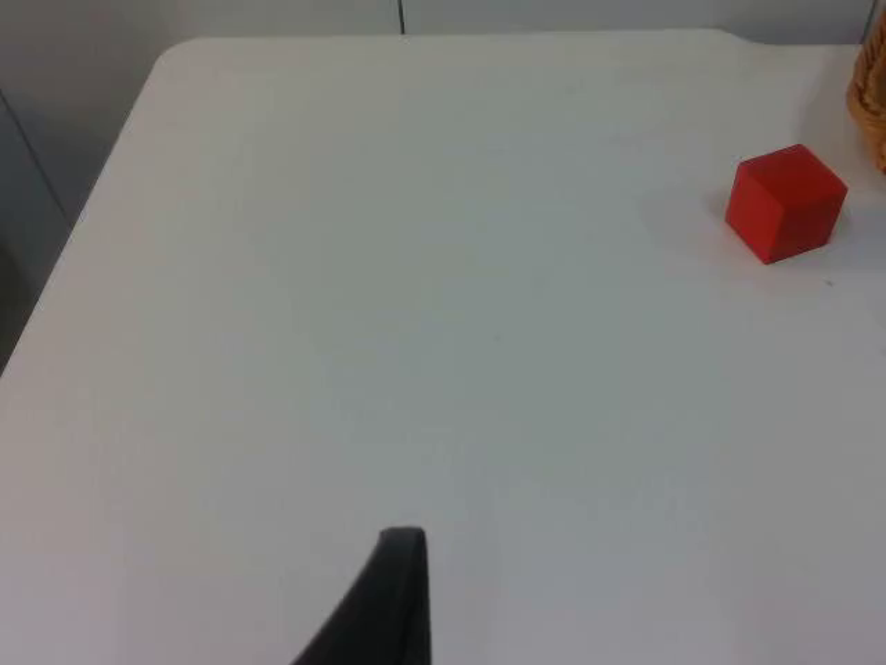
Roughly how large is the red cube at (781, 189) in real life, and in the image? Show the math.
Actual span ≈ 6.6 cm
Edge pixels: (769, 153), (802, 252)
Apparent span = √((802 - 769)² + (252 - 153)²) = 104 px
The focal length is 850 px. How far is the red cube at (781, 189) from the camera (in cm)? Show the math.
Depth = focal length · actual span / apparent span = 850 · 6.6 / 104 = 53.9 cm
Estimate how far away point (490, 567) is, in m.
0.415
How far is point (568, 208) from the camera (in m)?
0.593
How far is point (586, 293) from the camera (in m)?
0.537
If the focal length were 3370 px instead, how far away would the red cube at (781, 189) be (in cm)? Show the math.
Depth = focal length · actual span / apparent span = 3370 · 6.6 / 104 = 213.9 cm
